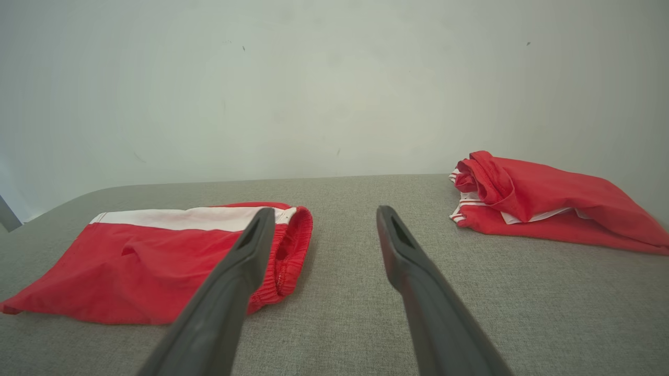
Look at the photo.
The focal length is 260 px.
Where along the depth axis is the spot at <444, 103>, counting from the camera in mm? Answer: 515 millimetres
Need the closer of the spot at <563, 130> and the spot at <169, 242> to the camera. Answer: the spot at <169, 242>
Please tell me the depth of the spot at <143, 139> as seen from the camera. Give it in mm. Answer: 648 millimetres
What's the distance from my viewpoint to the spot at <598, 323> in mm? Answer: 176 millimetres
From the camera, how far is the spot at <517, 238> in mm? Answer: 262 millimetres
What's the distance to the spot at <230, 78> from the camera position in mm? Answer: 553 millimetres
